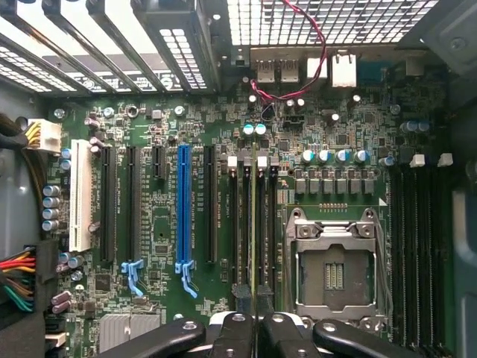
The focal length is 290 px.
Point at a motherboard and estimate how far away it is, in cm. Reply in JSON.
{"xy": [209, 205], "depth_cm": 22.6}
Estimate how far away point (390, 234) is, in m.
0.226
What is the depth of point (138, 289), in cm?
21.9
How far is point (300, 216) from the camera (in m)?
0.229
